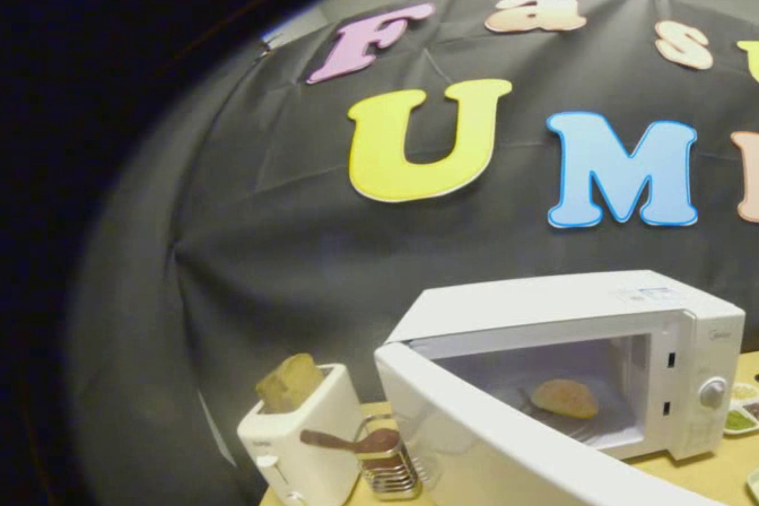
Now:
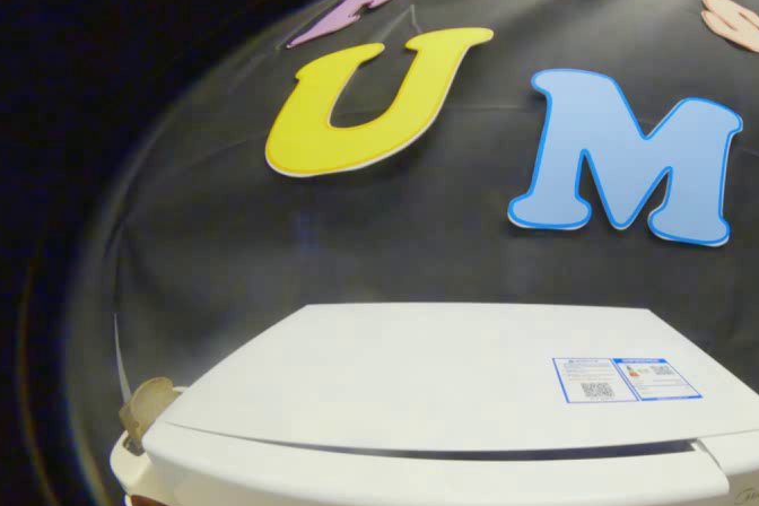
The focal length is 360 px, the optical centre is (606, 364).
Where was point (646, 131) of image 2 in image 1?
[630, 151]
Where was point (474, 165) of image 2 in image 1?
[521, 188]
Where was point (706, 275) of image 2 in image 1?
[686, 245]
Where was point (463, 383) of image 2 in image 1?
[577, 302]
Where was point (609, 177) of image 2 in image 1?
[610, 188]
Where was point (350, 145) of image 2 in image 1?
[430, 177]
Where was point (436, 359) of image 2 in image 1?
[553, 297]
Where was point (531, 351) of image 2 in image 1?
[599, 290]
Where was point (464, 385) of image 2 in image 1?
[578, 302]
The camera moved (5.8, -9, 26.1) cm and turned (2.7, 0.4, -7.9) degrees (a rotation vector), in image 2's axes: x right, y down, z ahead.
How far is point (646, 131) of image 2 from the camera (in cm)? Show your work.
In image 1: (630, 151)
Lens distortion: too large to triangulate
Depth ≈ 45.2 cm
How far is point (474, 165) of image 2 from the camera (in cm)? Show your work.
In image 1: (521, 188)
Lens distortion: too large to triangulate
Depth ≈ 40.4 cm
